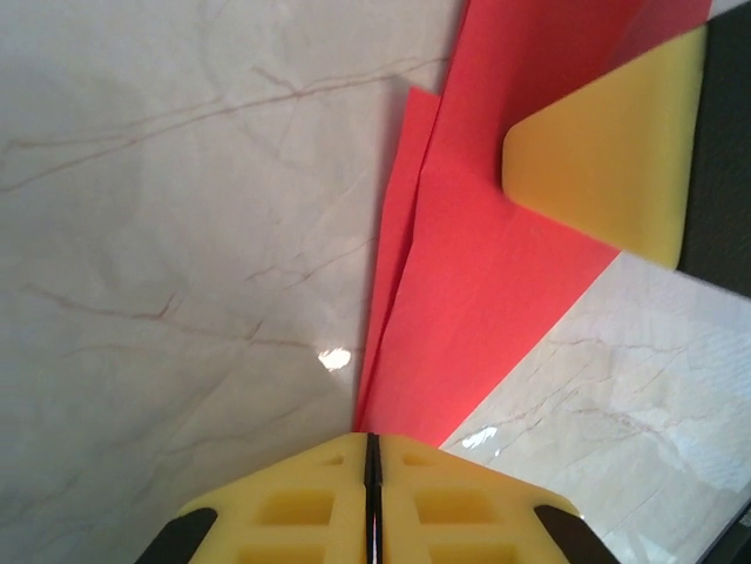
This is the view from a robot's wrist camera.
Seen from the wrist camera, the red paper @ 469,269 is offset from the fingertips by 2.2 cm right.
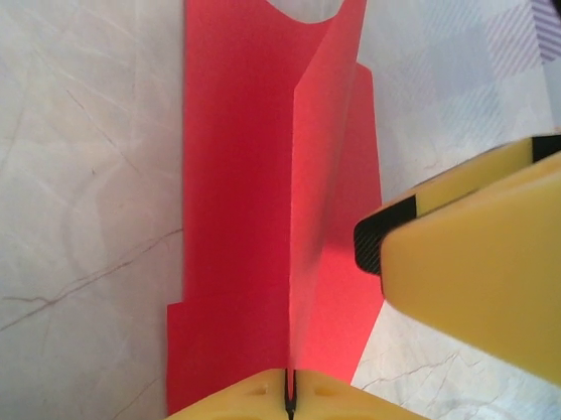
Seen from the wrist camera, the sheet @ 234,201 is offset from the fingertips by 1.6 cm left.
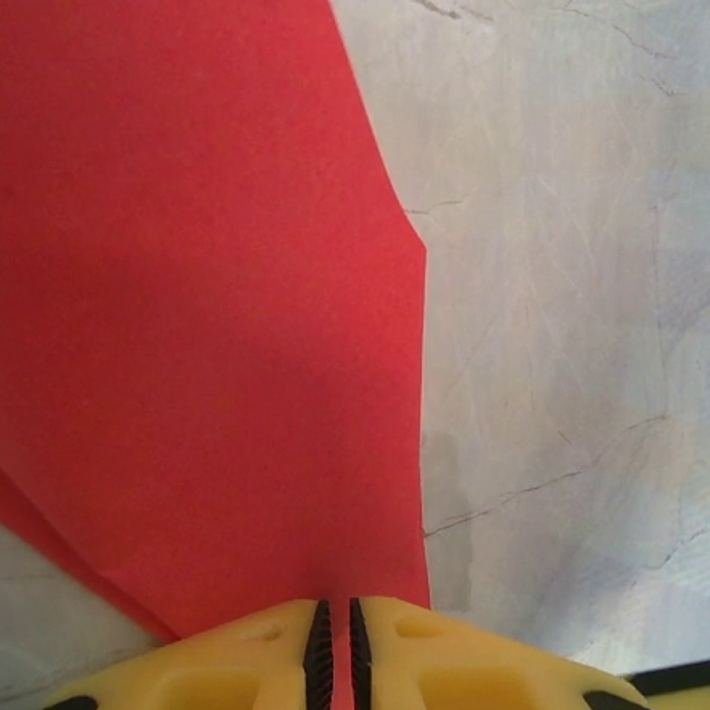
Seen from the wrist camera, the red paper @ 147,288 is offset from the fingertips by 1.9 cm left.
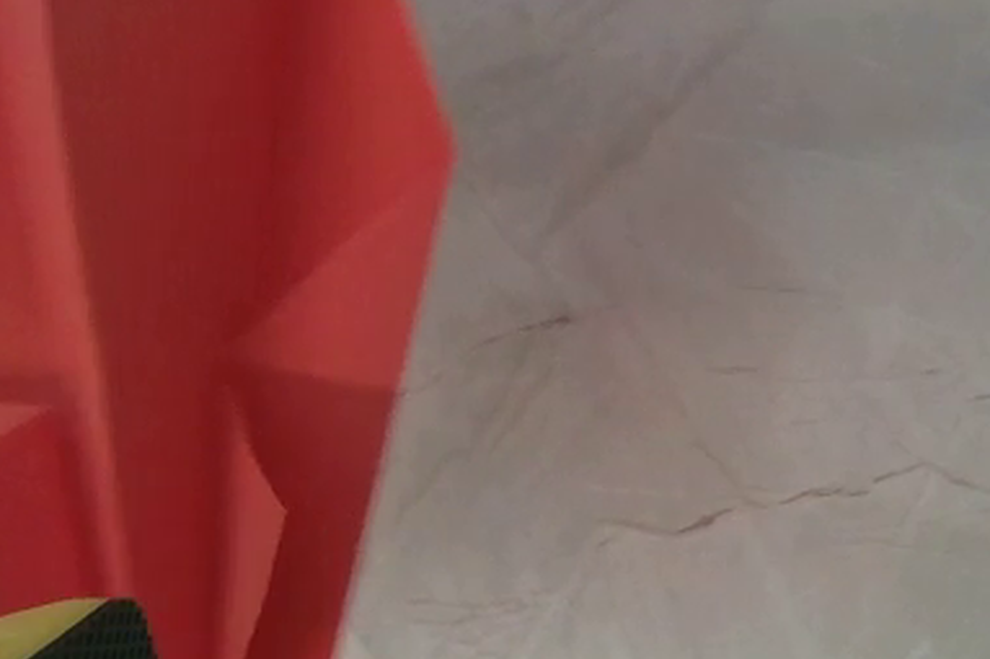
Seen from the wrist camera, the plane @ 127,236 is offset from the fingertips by 7.8 cm left.
